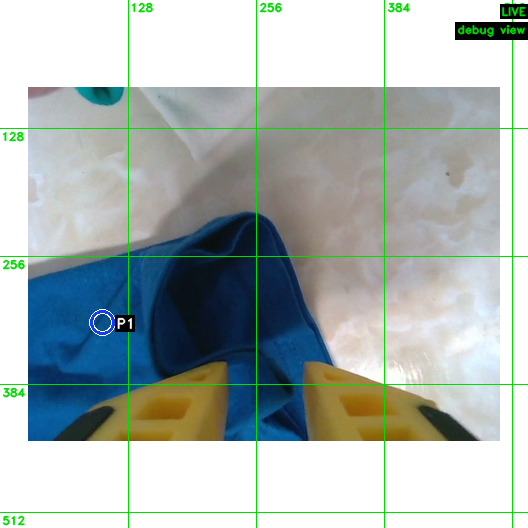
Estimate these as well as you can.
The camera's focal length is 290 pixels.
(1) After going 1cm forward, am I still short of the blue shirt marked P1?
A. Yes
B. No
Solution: A
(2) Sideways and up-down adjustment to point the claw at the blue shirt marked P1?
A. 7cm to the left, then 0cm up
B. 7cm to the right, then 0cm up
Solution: A
